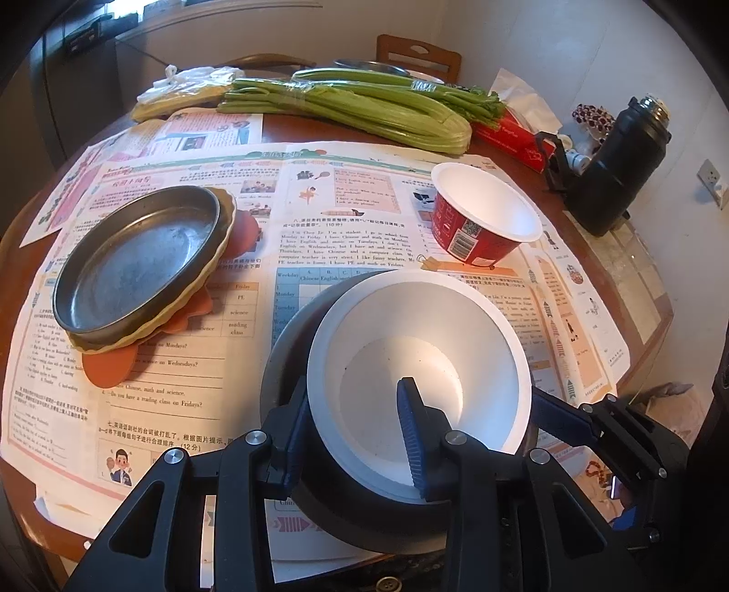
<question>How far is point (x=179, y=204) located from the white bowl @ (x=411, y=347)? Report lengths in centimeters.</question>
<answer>20.1 cm</answer>
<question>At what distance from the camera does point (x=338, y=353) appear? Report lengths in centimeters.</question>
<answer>13.1 cm</answer>
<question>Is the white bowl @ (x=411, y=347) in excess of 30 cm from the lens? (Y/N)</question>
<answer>N</answer>
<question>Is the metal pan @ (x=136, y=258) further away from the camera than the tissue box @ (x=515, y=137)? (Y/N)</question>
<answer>N</answer>
